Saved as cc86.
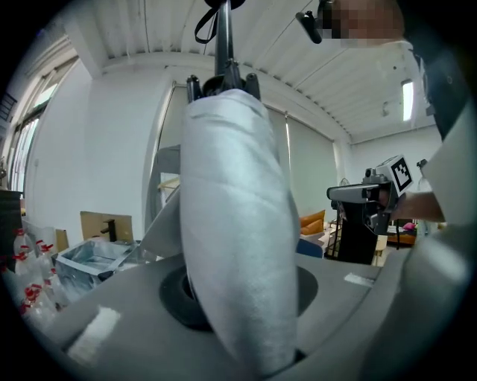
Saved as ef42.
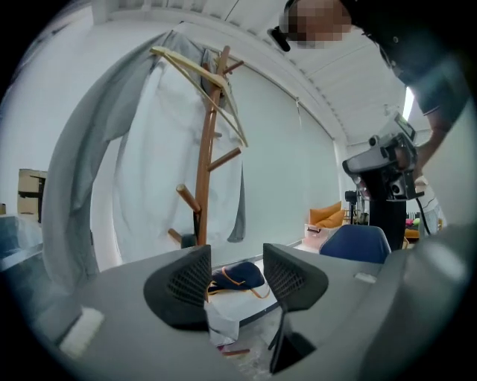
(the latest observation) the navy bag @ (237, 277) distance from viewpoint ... 600 mm
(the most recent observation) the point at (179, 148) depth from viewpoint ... 259 mm
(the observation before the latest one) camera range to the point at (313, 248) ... 711 mm
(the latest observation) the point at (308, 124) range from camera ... 1627 mm
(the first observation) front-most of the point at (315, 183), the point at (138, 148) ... the point at (138, 148)
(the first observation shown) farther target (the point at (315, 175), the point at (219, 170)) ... the point at (315, 175)
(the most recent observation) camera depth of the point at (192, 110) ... 278 mm
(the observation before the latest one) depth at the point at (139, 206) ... 739 mm
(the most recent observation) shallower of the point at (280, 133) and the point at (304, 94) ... the point at (280, 133)
